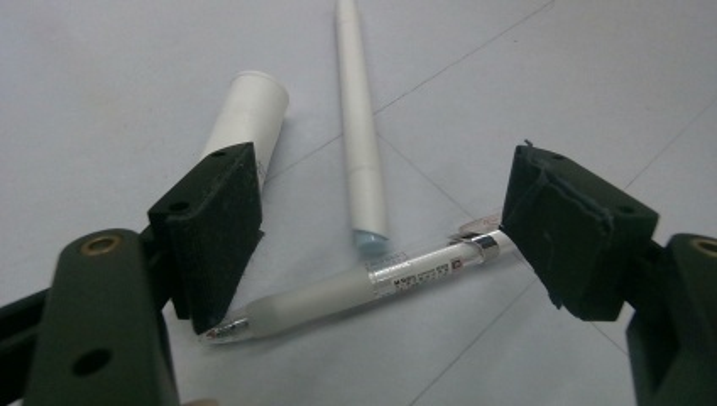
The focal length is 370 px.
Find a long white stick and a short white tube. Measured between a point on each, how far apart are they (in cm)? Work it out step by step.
Long white stick: at (359, 126), depth ≈ 15.1 cm
Short white tube: at (251, 117), depth ≈ 13.5 cm
Gap across the image ≈ 4.0 cm
Depth gap = 15.1 - 13.5 = 1.6 cm
Total distance = √(gap across the image² + depth gap²) = √(4.0² + 1.6²) = 4.3 cm
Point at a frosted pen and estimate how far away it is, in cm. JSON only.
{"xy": [355, 288], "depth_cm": 11.4}
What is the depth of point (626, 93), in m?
0.165
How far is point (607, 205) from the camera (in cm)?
7.1
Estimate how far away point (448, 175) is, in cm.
14.5
